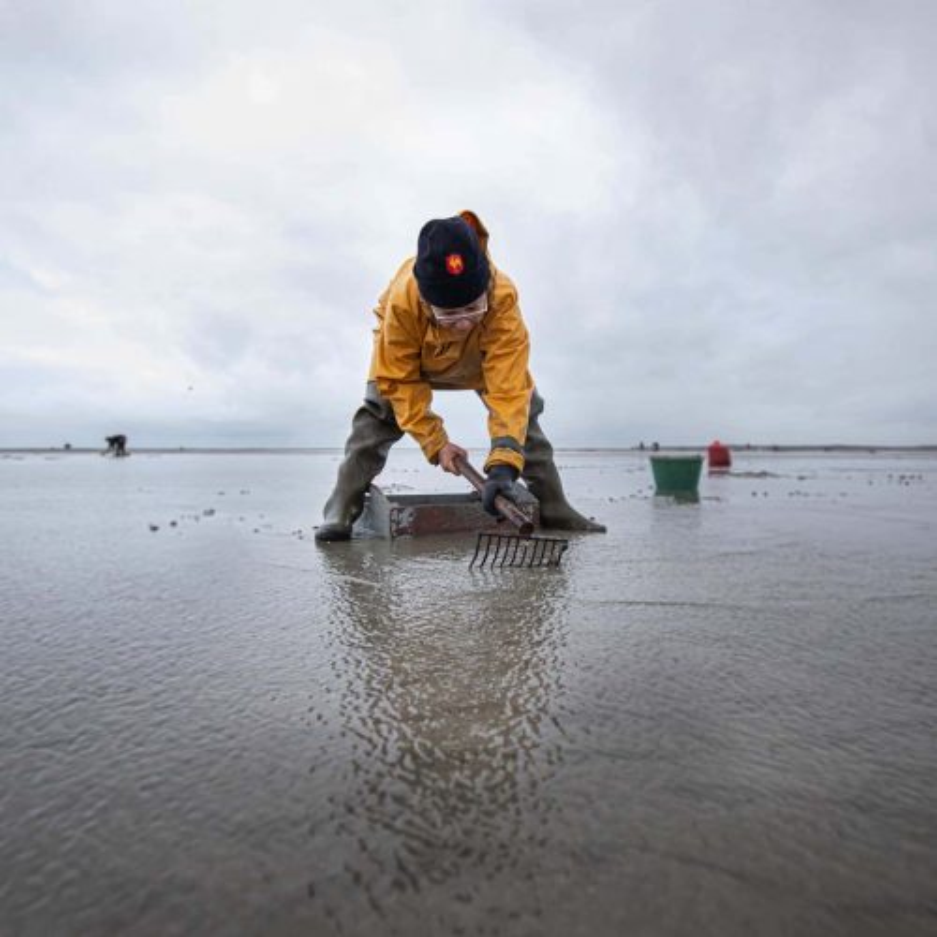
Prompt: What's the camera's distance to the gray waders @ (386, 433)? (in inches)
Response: The gray waders @ (386, 433) lies at roughly 107.3 in from the camera.

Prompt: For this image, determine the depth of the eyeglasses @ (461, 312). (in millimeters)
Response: The eyeglasses @ (461, 312) is at a depth of 2098 mm.

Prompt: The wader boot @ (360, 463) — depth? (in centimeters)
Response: The range from the camera to the wader boot @ (360, 463) is 274.9 cm.

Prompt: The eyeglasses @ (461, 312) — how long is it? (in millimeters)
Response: The maximum extent of the eyeglasses @ (461, 312) is roughly 137 mm.

